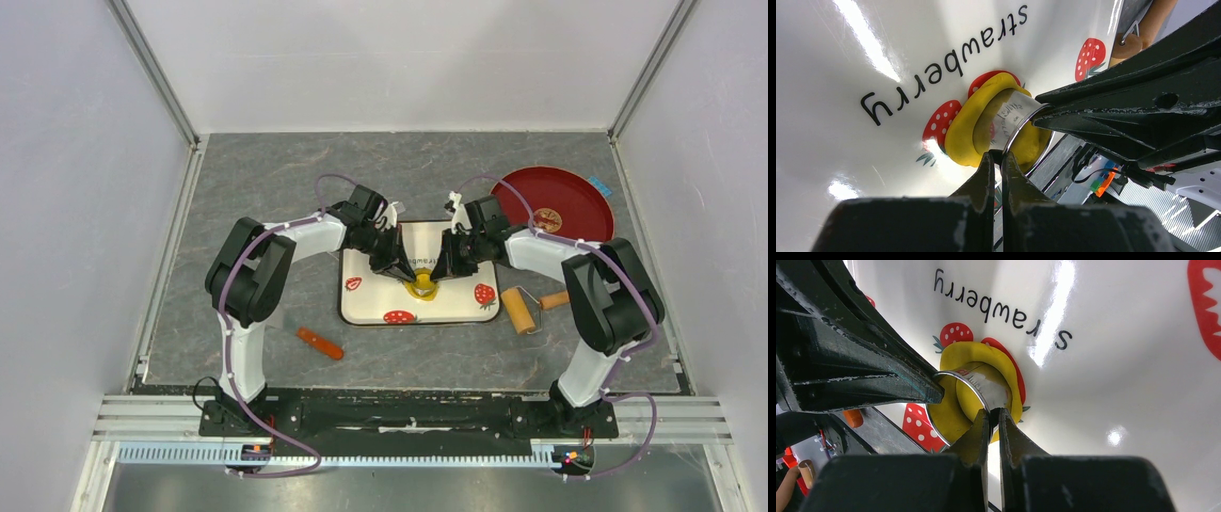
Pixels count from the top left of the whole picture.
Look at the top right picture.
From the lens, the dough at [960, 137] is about 14.2 centimeters away.
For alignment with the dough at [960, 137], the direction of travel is left.
